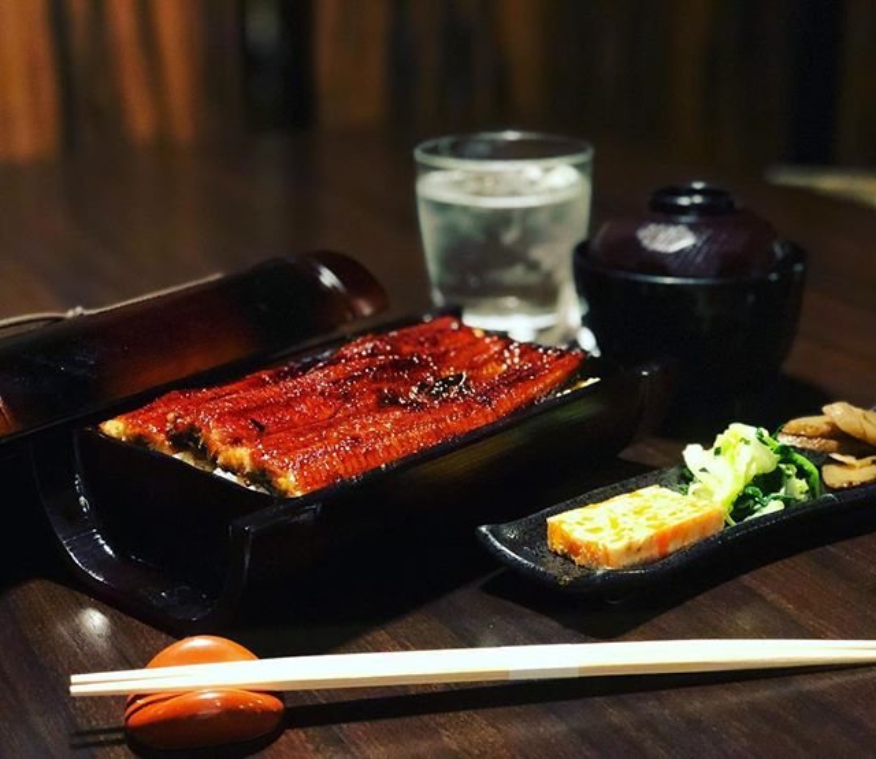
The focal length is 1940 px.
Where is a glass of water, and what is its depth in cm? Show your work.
Position in the image: (507, 227)
Edges: (487, 134), (526, 339)
Size in the image = sqrt((526 - 487)^2 + (339 - 134)^2) = 209 px
Physical size ≈ 9.0 cm
Distance from the camera = focal length * physical size / size in the image = 1940 * 9.0 / 209 = 83.5 cm
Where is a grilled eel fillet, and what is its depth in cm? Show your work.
Position in the image: (351, 404)
Edges: (104, 432), (581, 358)
Size in the image = sqrt((581 - 104)^2 + (432 - 358)^2) = 483 px
Physical size ≈ 16.0 cm
Distance from the camera = focal length * physical size / size in the image = 1940 * 16.0 / 483 = 64.3 cm
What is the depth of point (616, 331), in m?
0.752
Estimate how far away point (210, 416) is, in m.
0.625
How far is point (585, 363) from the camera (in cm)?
68.8
